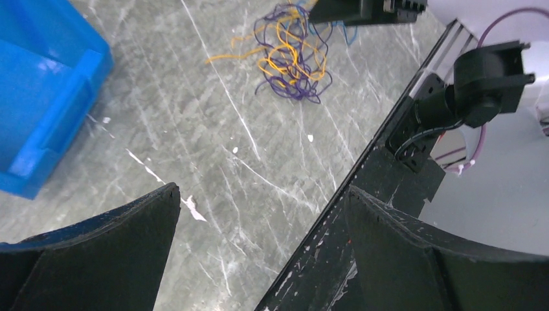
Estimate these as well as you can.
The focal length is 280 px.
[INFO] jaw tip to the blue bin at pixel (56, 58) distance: 29 centimeters
